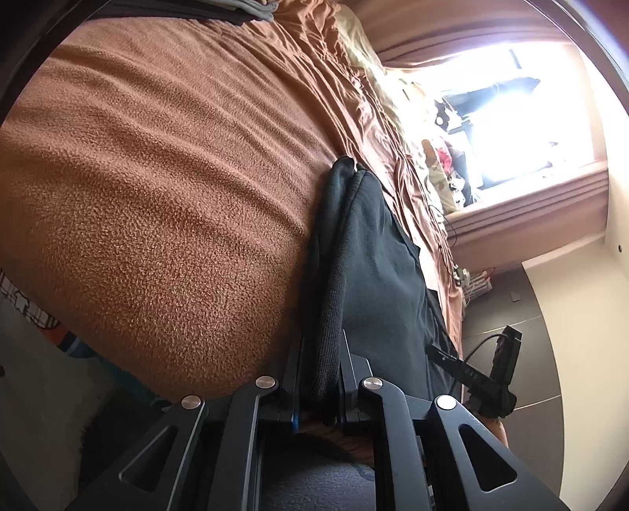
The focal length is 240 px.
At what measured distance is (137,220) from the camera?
0.235 ft

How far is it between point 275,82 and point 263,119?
9.5 centimetres

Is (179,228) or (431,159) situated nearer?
(179,228)

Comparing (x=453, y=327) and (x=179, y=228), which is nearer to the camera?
(x=179, y=228)

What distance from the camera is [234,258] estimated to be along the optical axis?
10.9 cm

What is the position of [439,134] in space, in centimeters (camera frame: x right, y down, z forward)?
(99.6, -112.3, 154.0)

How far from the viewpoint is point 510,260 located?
1.642 metres

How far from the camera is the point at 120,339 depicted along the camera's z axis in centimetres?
6.3

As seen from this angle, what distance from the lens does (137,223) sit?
0.072 m

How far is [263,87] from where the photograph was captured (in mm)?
187

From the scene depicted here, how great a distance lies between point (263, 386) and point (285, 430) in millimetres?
17

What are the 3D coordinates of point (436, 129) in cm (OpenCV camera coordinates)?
(98.4, -117.7, 154.5)

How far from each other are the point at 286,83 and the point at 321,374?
0.308 meters

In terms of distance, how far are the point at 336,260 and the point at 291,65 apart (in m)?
0.361

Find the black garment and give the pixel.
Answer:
(373, 251)

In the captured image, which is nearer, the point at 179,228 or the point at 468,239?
the point at 179,228

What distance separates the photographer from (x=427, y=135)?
142.8 cm

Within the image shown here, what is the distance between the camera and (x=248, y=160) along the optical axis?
5.44 inches
